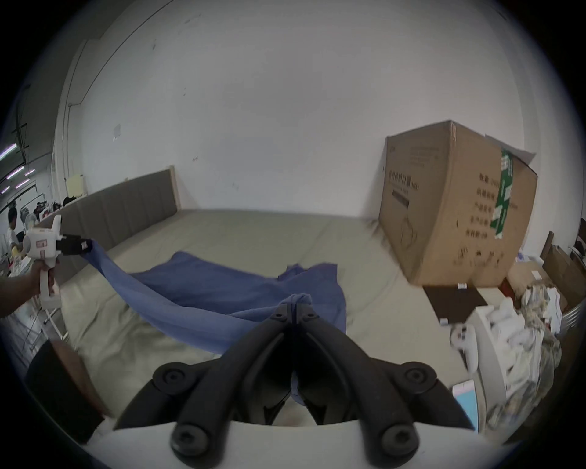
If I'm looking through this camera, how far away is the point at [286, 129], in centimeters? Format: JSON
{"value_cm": 89}
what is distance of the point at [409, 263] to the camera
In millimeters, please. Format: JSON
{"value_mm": 499}
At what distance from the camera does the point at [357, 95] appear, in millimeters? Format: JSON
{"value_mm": 705}
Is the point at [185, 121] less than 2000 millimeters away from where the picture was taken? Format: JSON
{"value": true}
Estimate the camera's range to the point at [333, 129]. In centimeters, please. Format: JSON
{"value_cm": 83}
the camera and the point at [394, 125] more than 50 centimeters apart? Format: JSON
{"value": true}
